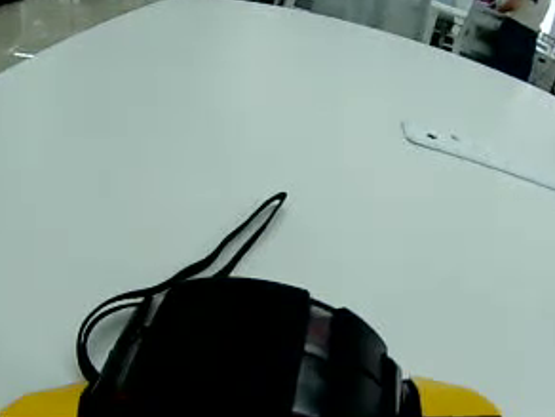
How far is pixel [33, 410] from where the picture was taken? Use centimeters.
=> Approx. 7.9 centimeters
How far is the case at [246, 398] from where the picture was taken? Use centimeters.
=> Approx. 7.3 centimeters
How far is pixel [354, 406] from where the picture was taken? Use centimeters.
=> Approx. 8.0 centimeters
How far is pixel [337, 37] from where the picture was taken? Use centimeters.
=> Approx. 70.2 centimeters
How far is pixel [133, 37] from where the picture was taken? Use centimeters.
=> Approx. 50.2 centimeters
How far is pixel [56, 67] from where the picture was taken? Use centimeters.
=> Approx. 38.0 centimeters
